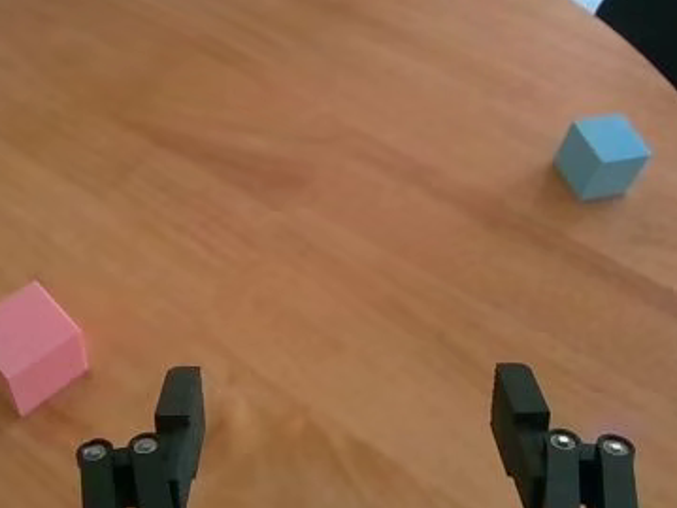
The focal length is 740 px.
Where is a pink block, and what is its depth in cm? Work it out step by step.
Location: (33, 342)
Endpoints: (4, 299), (59, 387)
Apparent span = sqrt((59 - 4)^2 + (387 - 299)^2) = 104 px
True span: about 3.9 cm
Distance from the camera = focal length * true span / apparent span = 740 * 3.9 / 104 = 27.8 cm
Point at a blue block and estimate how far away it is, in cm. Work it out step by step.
Location: (602, 157)
Endpoints: (575, 122), (626, 190)
Apparent span = sqrt((626 - 575)^2 + (190 - 122)^2) = 85 px
True span: about 4.5 cm
Distance from the camera = focal length * true span / apparent span = 740 * 4.5 / 85 = 39.2 cm
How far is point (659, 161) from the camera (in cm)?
41.3
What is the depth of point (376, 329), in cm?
32.1
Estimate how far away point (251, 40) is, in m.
0.45
